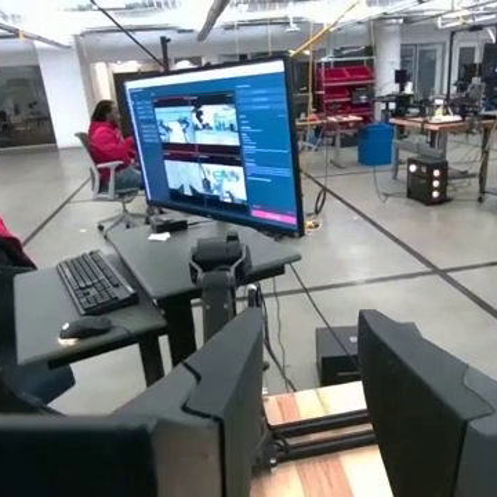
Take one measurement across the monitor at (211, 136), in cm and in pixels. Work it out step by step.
Real size: about 41.9 cm
Opposite edges: (206, 68), (219, 220)
Size in pixels = sqrt((219 - 206)^2 + (220 - 68)^2) = 153 px
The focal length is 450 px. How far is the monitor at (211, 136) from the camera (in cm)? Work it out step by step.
Depth = focal length * real size / size in pixels = 450 * 41.9 / 153 = 123.2 cm
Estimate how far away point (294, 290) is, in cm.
337.8
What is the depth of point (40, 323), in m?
1.186
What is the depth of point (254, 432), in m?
0.092
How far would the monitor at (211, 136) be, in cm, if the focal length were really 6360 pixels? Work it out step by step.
Depth = focal length * real size / size in pixels = 6360 * 41.9 / 153 = 1741.7 cm
